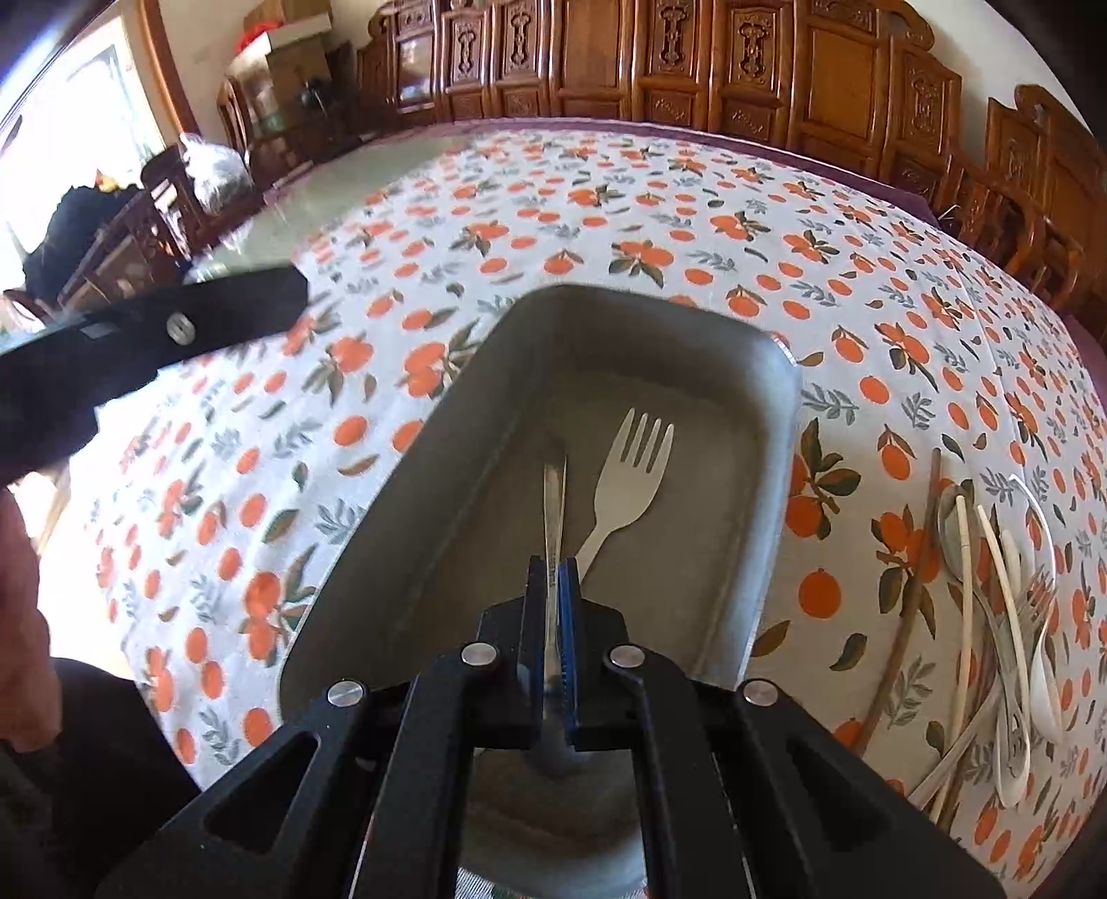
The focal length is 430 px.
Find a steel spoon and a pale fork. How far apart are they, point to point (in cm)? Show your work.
Steel spoon: pixel (553, 498), depth ≈ 18.2 cm
Pale fork: pixel (626, 476), depth ≈ 17.4 cm
Offset in the image plane ≈ 3.1 cm
Depth offset = 18.2 − 17.4 = 0.8 cm
Straight-line distance = √(offset in the image plane² + depth offset²) = √(3.1² + 0.8²) = 3.2 cm
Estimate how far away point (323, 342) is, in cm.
26.9
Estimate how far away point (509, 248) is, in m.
0.303
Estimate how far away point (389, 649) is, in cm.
14.9
